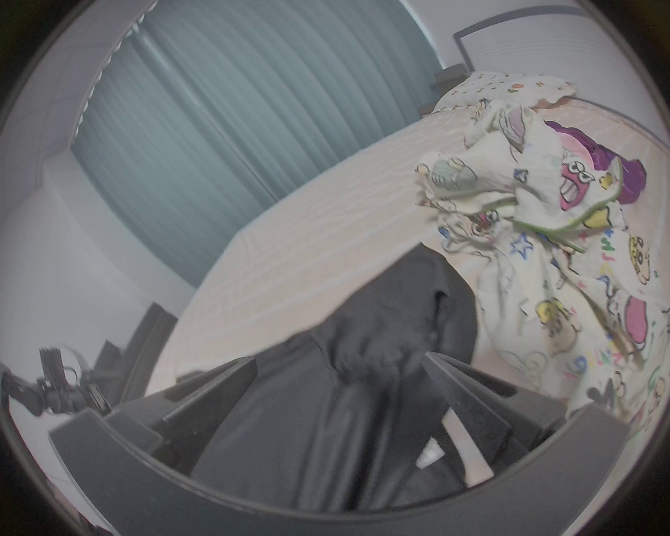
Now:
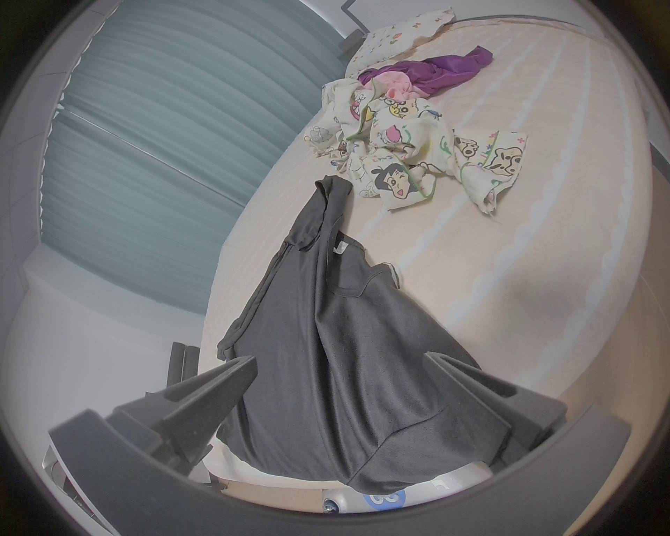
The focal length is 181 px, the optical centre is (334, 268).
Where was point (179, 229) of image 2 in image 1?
[202, 195]
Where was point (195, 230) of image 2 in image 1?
[217, 203]
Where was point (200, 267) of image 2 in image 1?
[208, 241]
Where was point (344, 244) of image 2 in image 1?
[435, 451]
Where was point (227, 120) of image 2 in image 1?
[295, 104]
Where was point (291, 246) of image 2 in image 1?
[320, 354]
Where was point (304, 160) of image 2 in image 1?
[370, 187]
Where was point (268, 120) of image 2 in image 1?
[336, 122]
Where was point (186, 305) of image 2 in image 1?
[181, 270]
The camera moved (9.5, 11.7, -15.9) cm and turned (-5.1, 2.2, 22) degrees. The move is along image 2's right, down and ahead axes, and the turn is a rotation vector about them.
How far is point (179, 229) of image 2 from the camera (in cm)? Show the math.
Match in image 1: (202, 195)
Lens distortion: too large to triangulate
Depth by eye ≈ 137.8 cm
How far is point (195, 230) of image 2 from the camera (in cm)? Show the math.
Match in image 1: (217, 203)
Lens distortion: too large to triangulate
Depth by eye ≈ 145.4 cm
